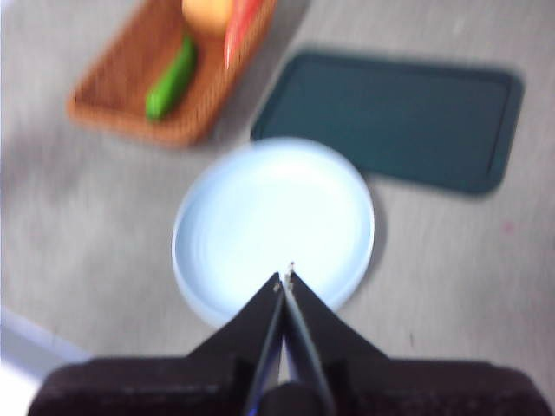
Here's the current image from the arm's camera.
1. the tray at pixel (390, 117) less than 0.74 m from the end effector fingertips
yes
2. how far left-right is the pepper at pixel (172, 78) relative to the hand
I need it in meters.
left by 0.138 m
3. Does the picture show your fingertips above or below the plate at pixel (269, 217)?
below
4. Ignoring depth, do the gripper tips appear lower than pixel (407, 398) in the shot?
no
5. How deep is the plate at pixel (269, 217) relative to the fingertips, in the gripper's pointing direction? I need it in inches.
10.8 in
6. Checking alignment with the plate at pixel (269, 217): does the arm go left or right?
left
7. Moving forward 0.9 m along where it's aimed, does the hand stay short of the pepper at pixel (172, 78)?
no
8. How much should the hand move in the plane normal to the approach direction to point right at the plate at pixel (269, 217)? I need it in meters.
left by 0.016 m / down by 0.086 m
